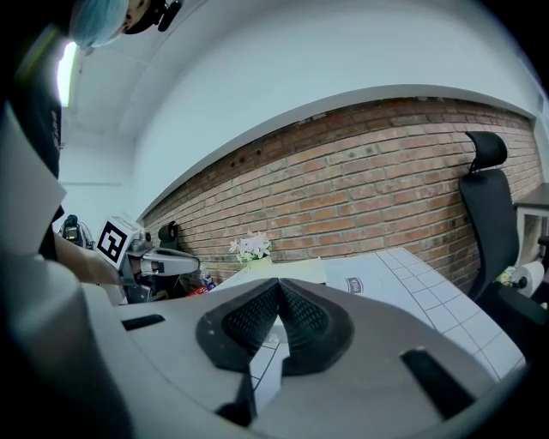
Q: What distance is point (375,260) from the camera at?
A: Measured from the camera, point (375,260) is 42.6 centimeters away.
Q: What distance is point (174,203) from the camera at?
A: Measured from the camera, point (174,203) is 113.2 centimeters away.
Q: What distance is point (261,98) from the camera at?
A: Measured from the camera, point (261,98) is 50.7 centimeters away.
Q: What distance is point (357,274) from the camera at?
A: Measured from the camera, point (357,274) is 38.0 centimeters away.
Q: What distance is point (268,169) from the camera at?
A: Measured from the camera, point (268,169) is 67.7 centimeters away.
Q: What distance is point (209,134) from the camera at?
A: Measured from the camera, point (209,134) is 66.0 centimeters away.
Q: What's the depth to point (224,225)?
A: Seen from the camera, point (224,225) lies at a depth of 83.9 centimeters.
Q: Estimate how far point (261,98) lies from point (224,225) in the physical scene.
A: From point (224,225) to point (261,98) it is 78.1 centimeters.
